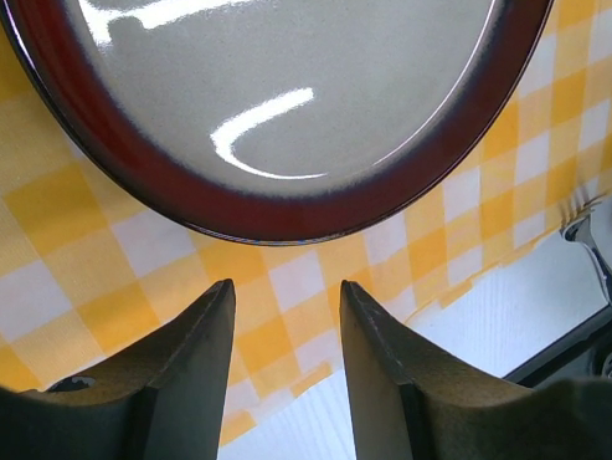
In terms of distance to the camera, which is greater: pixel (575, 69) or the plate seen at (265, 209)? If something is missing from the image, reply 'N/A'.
pixel (575, 69)
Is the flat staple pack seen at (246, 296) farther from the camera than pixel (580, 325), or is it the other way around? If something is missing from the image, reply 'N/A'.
N/A
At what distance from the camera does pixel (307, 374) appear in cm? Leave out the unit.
25.7
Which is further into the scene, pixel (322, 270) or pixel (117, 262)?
pixel (322, 270)
